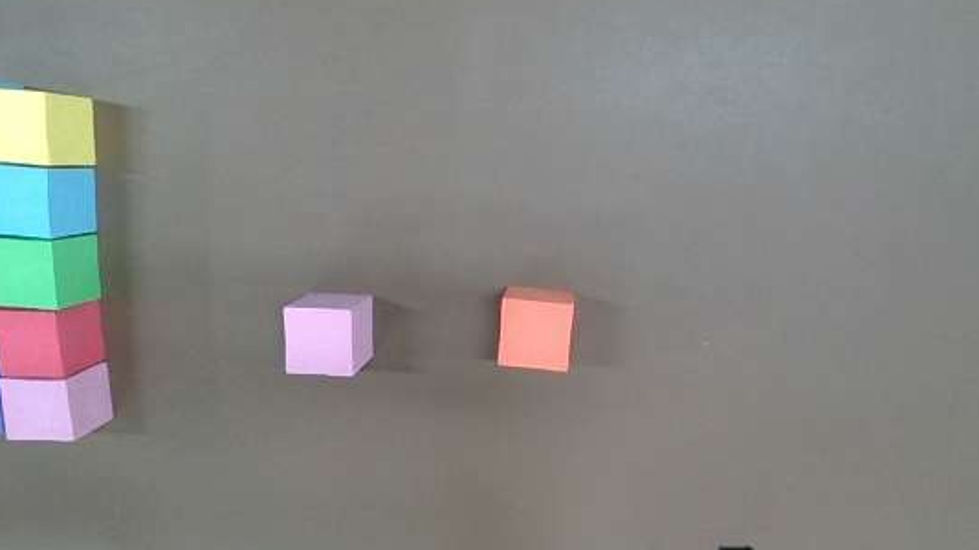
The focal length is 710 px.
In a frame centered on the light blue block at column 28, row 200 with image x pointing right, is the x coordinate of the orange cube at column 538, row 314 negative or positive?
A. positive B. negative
A
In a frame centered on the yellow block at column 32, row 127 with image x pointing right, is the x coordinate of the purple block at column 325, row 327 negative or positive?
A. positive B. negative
A
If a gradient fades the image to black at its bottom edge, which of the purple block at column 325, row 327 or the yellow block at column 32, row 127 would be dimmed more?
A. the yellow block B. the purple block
B
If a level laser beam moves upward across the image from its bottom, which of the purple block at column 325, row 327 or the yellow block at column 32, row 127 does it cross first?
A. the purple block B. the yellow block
A
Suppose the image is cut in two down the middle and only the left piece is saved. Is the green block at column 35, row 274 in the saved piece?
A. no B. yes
B
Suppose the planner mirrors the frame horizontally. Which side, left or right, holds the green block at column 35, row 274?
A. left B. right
B
